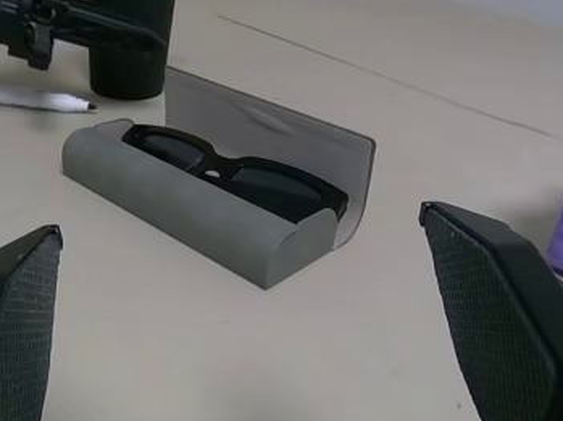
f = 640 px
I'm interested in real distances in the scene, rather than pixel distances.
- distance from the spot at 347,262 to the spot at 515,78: 20.5in
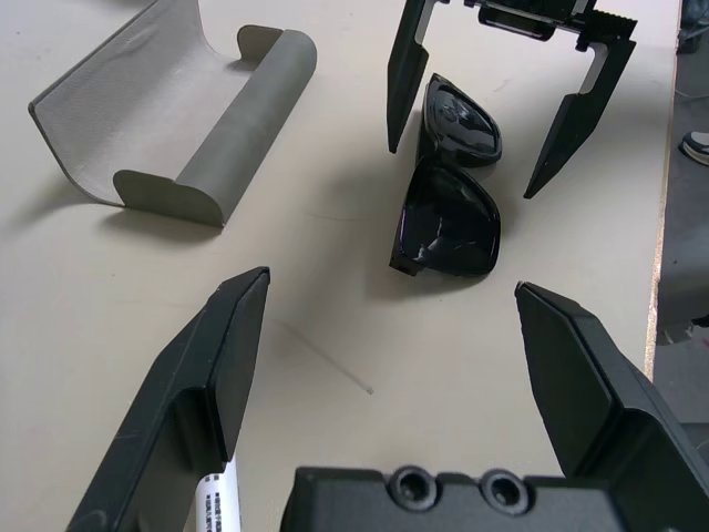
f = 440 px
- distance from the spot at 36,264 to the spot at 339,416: 6.5in
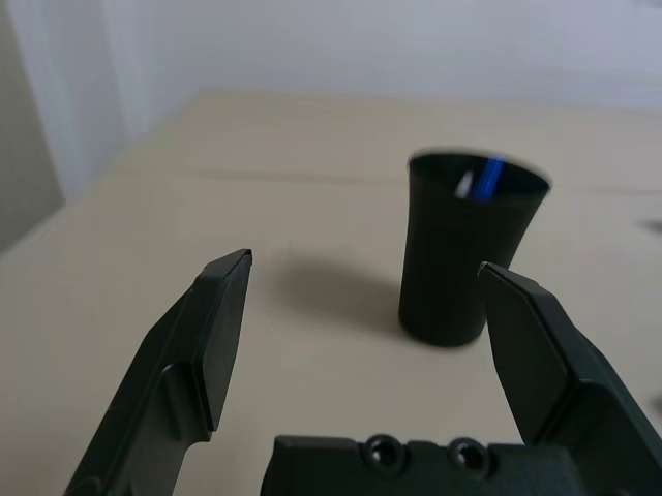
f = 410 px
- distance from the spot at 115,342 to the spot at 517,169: 10.8in
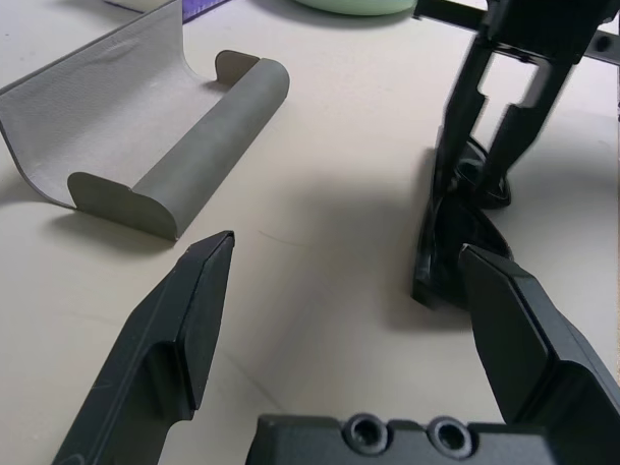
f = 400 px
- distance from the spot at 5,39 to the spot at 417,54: 14.1in
